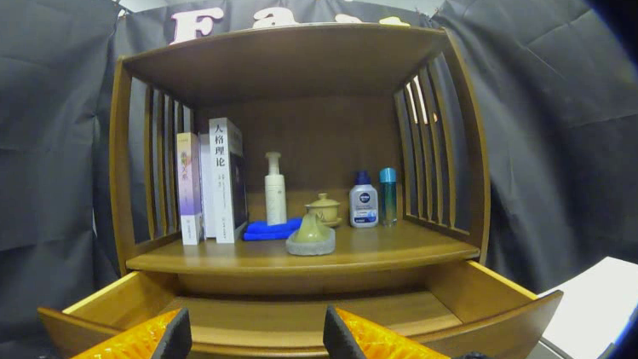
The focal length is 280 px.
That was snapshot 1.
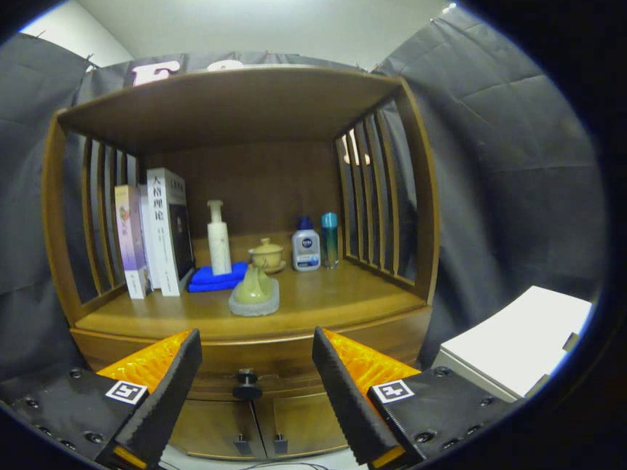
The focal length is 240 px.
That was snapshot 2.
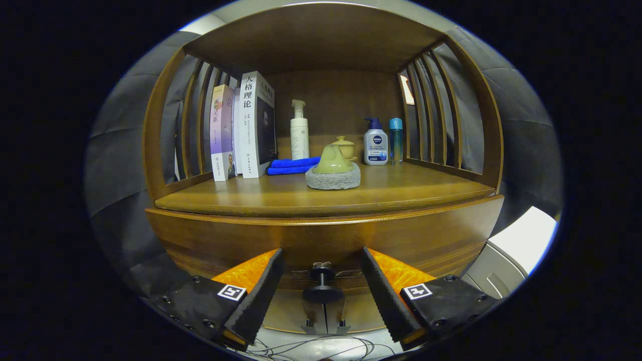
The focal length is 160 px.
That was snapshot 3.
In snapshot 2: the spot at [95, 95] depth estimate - 57cm.
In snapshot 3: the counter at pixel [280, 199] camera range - 17cm.
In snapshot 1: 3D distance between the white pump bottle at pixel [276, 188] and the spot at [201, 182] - 16cm.
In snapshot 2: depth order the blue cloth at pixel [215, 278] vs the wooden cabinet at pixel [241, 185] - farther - The wooden cabinet.
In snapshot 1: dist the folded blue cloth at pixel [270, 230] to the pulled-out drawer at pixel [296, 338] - 25cm.
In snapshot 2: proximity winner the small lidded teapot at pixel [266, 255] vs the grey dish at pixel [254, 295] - The grey dish.
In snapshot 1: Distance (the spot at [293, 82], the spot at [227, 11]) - 98cm.
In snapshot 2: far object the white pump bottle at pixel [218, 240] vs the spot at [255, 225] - The spot at [255, 225].
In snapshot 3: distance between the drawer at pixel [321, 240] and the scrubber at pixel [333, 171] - 10cm.
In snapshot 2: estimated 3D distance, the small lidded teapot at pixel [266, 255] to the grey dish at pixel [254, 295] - 19cm.
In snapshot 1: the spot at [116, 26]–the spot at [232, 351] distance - 163cm.
